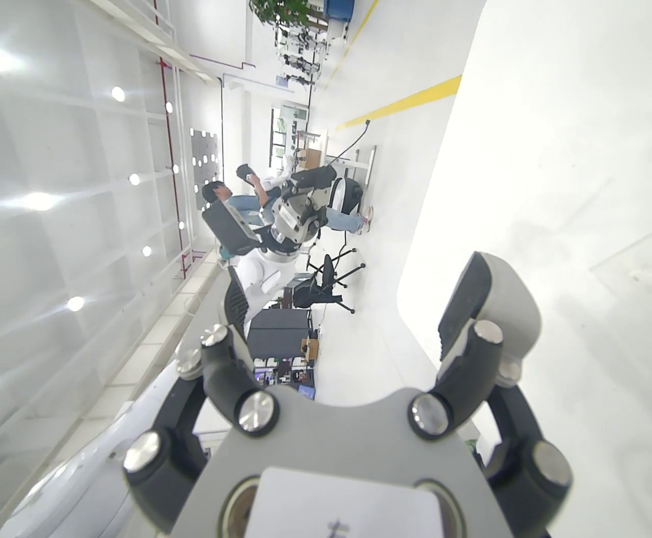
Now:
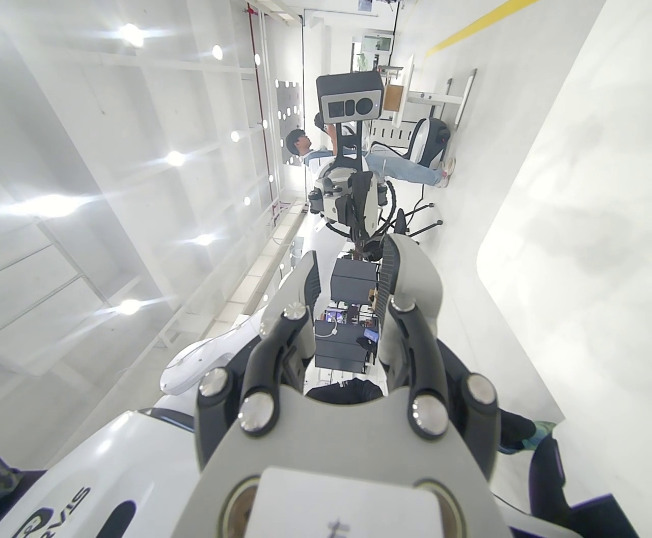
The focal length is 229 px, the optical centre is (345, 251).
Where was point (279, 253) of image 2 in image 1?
[190, 311]
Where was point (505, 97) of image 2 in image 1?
[398, 168]
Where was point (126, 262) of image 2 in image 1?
out of view
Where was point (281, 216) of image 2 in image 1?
[193, 267]
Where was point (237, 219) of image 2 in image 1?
[129, 273]
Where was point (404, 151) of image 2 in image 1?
[327, 202]
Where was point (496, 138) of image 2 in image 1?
[397, 197]
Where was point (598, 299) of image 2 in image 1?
hidden
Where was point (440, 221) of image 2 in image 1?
[363, 264]
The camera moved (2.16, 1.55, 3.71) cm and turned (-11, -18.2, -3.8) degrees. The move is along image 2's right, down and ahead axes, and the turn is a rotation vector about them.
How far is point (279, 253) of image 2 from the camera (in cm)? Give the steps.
Same point in image 1: (190, 311)
Lens distortion: small
Without the rotation = (190, 311) rotated by (11, 18.2, 3.8) degrees = (281, 254)
Parallax in x = 281 - 279 = 2 px, too small to triangulate
Depth: about 655.5 cm
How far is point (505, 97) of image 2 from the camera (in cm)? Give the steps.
Same point in image 1: (398, 168)
Lens distortion: small
Without the rotation = (398, 168) rotated by (11, 18.2, 3.8) degrees = (504, 103)
Parallax in y = 103 - 97 = 6 px, too small to triangulate
Depth: about 155.8 cm
